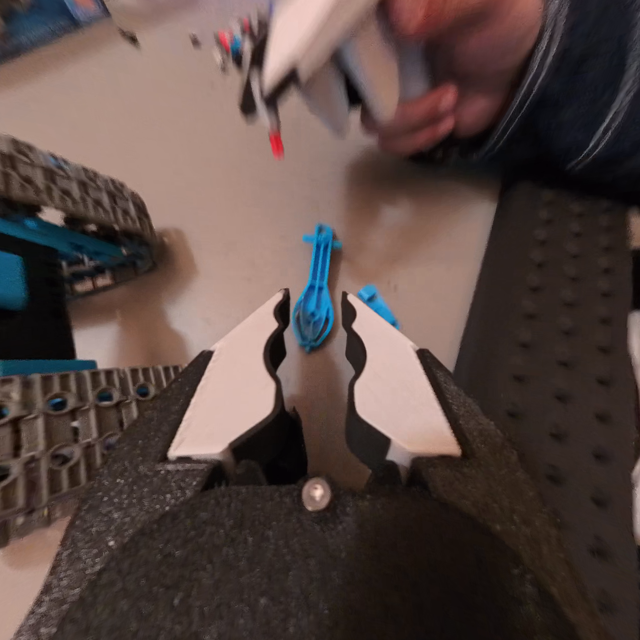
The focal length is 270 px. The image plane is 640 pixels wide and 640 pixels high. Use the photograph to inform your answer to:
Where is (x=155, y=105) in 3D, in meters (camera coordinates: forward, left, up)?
(0.237, 0.145, 0.189)

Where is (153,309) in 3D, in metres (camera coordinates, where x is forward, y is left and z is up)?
(0.168, 0.104, 0.006)

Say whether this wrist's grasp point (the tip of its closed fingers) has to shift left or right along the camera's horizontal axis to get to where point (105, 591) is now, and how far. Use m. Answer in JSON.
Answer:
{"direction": "left", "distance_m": 0.032}

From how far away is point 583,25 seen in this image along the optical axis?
145 mm

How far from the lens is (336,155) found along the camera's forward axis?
23.6 centimetres

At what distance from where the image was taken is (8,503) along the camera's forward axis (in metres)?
0.07

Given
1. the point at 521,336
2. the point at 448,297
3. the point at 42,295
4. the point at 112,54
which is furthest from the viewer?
the point at 112,54

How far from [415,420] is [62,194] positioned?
174 mm

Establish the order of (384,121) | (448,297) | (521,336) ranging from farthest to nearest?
(448,297) > (521,336) > (384,121)

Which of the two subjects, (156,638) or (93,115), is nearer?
(156,638)

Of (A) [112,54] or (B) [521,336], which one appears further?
(A) [112,54]

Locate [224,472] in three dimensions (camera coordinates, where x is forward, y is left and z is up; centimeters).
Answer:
(6.3, 2.2, -3.6)

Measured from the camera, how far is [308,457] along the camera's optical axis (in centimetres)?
14.5

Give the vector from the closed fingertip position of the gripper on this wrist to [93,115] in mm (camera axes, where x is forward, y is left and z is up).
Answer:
(73, 191, 157)

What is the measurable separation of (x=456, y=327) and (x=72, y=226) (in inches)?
9.18

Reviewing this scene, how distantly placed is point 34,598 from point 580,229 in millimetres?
377

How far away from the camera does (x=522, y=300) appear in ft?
0.57

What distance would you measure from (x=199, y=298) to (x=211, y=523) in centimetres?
14.9

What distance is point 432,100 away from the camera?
16.0cm

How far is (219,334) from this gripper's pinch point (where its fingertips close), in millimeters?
68

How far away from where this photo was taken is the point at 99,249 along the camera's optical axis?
0.14 metres

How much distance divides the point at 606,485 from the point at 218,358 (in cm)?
19.6

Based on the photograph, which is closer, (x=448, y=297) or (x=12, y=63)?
(x=448, y=297)

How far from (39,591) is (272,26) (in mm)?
241

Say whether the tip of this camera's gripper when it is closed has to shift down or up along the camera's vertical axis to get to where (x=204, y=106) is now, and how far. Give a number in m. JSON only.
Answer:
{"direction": "up", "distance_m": 0.179}

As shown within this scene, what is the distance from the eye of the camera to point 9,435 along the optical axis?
0.07 meters

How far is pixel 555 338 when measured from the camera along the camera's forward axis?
0.539 feet
